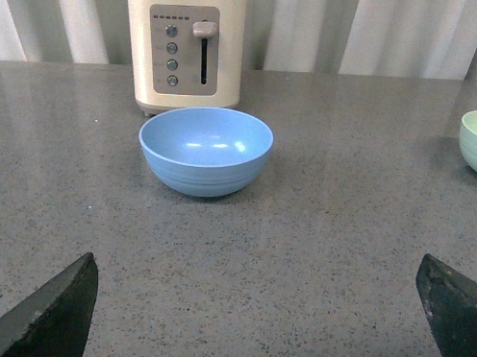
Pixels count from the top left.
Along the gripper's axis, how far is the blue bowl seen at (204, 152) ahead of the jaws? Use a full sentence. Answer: The axial distance from the jaws to the blue bowl seen at (204, 152) is 0.328 meters.
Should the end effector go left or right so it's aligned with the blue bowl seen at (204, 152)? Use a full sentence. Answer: The blue bowl seen at (204, 152) is positioned to the gripper's left.
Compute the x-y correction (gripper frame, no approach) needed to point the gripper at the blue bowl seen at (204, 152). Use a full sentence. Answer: The sideways and vertical offset from the gripper's axis to the blue bowl seen at (204, 152) is 0.024 meters left and 0.118 meters down.
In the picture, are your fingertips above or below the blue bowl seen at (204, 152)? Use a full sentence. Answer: In the picture, the fingertips are below the blue bowl seen at (204, 152).
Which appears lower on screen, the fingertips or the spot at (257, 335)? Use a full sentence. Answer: In the camera image, the spot at (257, 335) appears lower than the fingertips.
